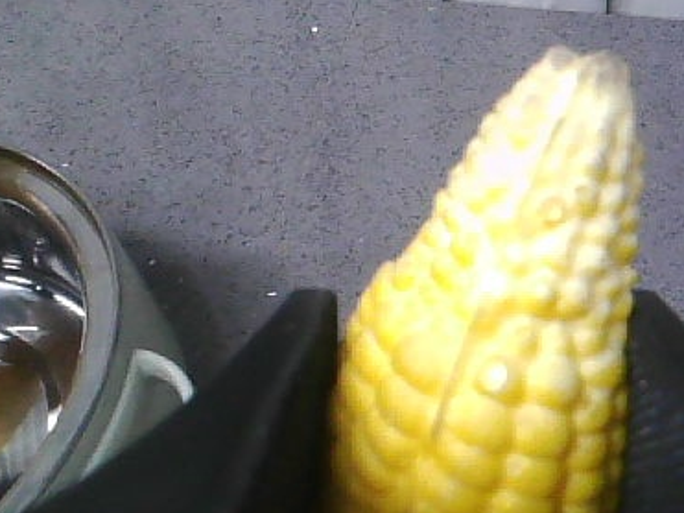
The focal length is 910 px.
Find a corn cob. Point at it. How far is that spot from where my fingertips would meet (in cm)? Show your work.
Where the fingertips would meet: pixel (478, 354), depth ≈ 12.0 cm
Corn cob: pixel (480, 406), depth ≈ 9.6 cm
Ahead = object depth − fingertip depth = 9.6 − 12.0 = -2.4 cm
Right of the fingertips ≈ 0.0 cm
Down from the fingertips ≈ -0.1 cm
Distance = √(ahead² + right² + down²) = √((-2.4)² + 0.0² + (-0.1)²) = 2.4 cm
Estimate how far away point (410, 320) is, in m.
0.103
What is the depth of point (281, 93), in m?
0.652
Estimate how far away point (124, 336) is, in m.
0.379
